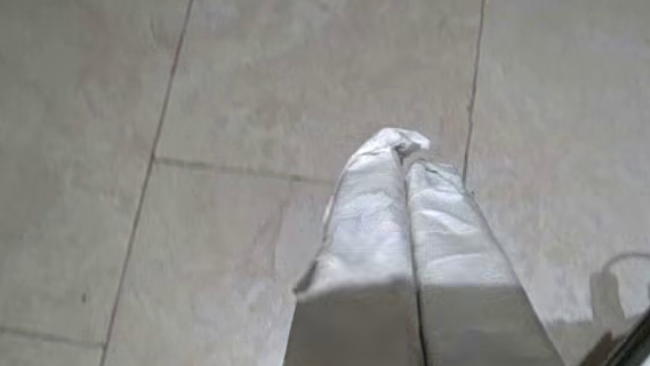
Question: Compute the depth of the spot at (503, 184) in camera coordinates.
A) 0.805 m
B) 0.425 m
Answer: A)

Question: depth from camera for the spot at (578, 122)
A) 1.386 m
B) 0.823 m
Answer: B)

Question: Quick one: the spot at (584, 351) nearer the lens than the spot at (606, 30)?
A) No
B) Yes
Answer: B)

